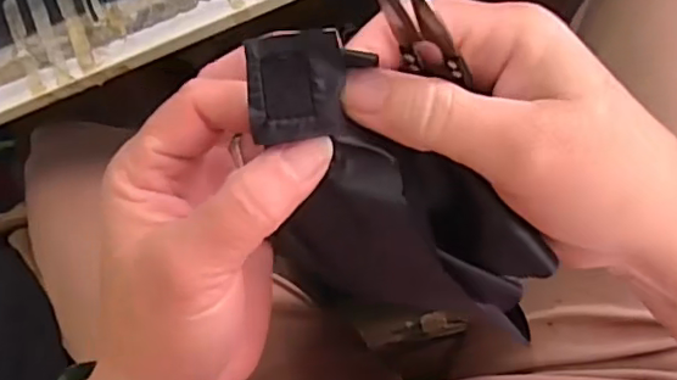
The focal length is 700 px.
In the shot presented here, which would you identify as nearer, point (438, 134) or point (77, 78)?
point (438, 134)

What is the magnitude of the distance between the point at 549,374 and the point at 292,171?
11.72 inches

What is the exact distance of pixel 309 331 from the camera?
1.662 ft

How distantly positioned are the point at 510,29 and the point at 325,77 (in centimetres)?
6.1

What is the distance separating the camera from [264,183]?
0.210 meters

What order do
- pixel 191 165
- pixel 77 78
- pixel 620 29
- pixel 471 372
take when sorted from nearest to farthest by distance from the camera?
pixel 191 165 → pixel 77 78 → pixel 620 29 → pixel 471 372

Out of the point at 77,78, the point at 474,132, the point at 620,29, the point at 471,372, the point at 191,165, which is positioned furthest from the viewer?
the point at 471,372

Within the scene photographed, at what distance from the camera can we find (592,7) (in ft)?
1.615

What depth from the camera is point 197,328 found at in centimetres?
21.6

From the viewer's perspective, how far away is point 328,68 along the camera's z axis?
20.4 cm

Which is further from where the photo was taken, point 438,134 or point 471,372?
point 471,372

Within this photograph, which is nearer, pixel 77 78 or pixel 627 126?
pixel 627 126

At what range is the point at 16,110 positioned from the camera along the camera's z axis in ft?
1.415

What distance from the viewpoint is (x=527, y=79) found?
8.42 inches

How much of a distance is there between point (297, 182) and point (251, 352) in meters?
0.081

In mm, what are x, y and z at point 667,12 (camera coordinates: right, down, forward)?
(217, -117, 459)

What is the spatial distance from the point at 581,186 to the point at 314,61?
8.5cm

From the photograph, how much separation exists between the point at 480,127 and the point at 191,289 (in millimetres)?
98

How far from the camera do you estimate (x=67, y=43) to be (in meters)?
0.423

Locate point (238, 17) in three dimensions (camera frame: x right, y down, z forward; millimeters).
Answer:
(-60, -103, 416)

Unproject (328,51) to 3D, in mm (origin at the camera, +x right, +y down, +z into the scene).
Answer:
(-3, -40, 201)

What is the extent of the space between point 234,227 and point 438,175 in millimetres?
73

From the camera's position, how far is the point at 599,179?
20.2cm
